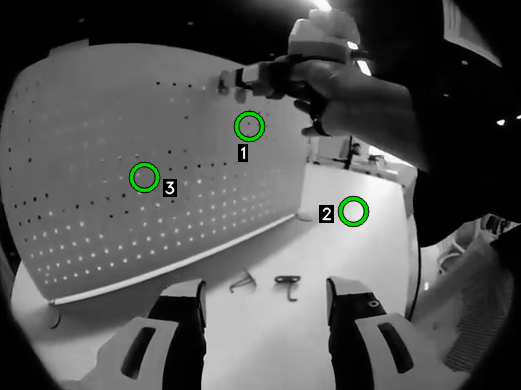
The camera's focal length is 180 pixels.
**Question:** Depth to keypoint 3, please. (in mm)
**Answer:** Approx. 211 millimetres.

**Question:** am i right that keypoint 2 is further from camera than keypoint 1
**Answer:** Yes.

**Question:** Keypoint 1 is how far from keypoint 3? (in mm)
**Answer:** Approx. 214 millimetres.

